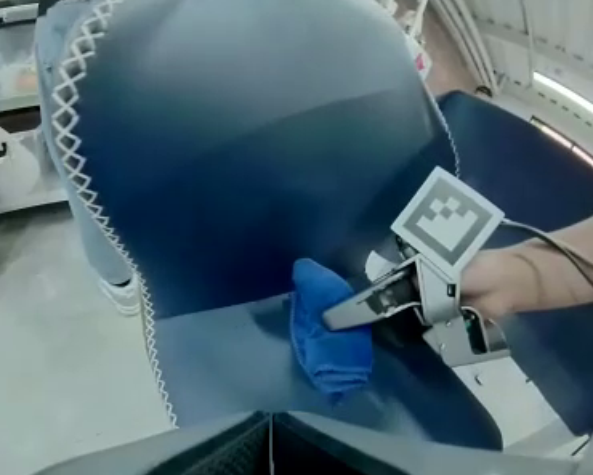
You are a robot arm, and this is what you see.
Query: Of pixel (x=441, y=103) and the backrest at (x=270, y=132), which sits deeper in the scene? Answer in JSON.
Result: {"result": "pixel (x=441, y=103)"}
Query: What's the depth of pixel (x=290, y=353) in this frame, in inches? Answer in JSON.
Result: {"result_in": 9.6}
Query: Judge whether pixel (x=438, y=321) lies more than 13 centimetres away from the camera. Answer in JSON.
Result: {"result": true}
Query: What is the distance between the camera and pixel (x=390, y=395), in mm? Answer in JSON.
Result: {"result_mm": 246}
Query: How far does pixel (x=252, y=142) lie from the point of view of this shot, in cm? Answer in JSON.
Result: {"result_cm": 20.0}
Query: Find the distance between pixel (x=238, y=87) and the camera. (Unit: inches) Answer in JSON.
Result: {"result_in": 6.9}
